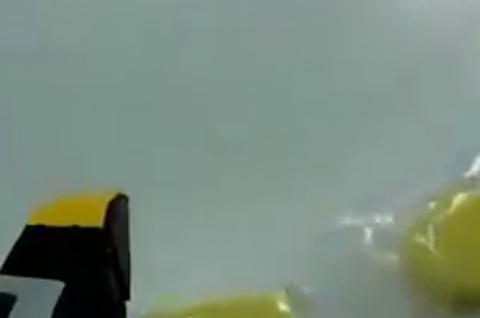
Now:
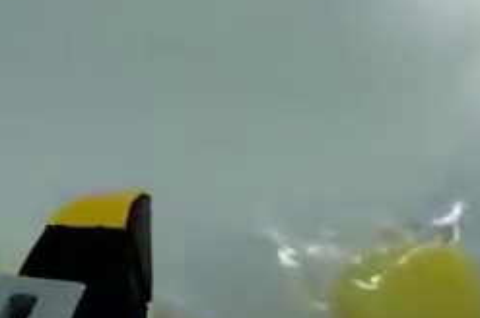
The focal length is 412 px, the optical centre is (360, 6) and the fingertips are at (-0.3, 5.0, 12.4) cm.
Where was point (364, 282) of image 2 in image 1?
[422, 230]
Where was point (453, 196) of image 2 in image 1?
out of view
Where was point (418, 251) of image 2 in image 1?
[461, 198]
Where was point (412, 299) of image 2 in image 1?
[462, 233]
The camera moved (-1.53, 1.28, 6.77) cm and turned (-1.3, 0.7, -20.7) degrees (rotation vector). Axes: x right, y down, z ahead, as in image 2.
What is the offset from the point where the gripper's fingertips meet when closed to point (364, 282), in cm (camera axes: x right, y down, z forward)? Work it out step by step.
Same point in image 1: (422, 230)
Lens distortion: too large to triangulate
Estimated depth ≈ 15.3 cm
Right of the camera ≈ 0.2 cm
Down from the camera ≈ 12.2 cm
From the fingertips = (right, down, depth) - fingertips = (0.2, 12.2, 15.3) - (-0.3, 5.0, 12.4) = (0.5, 7.2, 2.9) cm
Between the fingers? no
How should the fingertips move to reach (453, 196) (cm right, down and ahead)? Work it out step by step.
Same point in image 1: out of view, so can't triangulate
Estimated depth ≈ 27.9 cm
Right of the camera ≈ 6.9 cm
Down from the camera ≈ 14.2 cm
From the fingertips = (right, down, depth) - fingertips = (6.9, 14.2, 27.9) - (-0.3, 5.0, 12.4) = (7.2, 9.2, 15.5) cm
Between the fingers? no
